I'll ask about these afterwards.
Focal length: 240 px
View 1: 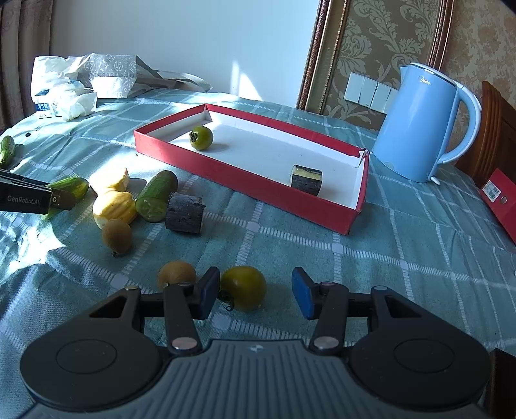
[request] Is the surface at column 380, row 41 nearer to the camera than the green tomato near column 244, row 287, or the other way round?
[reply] the green tomato near column 244, row 287
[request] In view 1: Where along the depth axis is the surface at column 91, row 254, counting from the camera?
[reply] 18.2 centimetres
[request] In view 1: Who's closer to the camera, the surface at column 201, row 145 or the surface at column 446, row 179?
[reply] the surface at column 201, row 145
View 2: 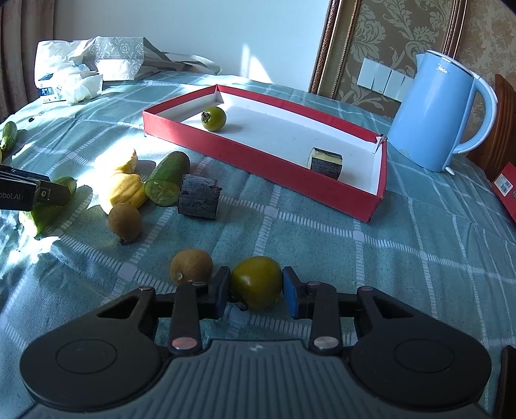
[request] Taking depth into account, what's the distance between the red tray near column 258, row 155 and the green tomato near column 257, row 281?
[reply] 14.8 centimetres
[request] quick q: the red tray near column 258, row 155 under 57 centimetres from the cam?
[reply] yes
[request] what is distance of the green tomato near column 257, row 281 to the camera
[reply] 13.0 centimetres
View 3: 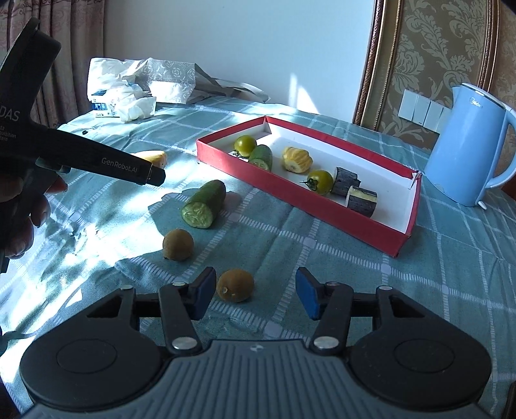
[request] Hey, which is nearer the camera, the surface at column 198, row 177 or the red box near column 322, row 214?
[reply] the red box near column 322, row 214
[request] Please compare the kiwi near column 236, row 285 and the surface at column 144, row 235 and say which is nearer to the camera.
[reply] the kiwi near column 236, row 285
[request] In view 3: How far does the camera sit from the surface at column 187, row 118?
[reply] 51.6 centimetres
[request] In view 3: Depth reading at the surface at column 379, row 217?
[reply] 29.1 centimetres
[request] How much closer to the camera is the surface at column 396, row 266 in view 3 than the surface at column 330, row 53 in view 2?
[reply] 30.6 centimetres
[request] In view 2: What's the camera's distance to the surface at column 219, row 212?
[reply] 22.0 centimetres
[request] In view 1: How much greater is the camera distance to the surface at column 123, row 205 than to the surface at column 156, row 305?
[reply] 12.8 centimetres
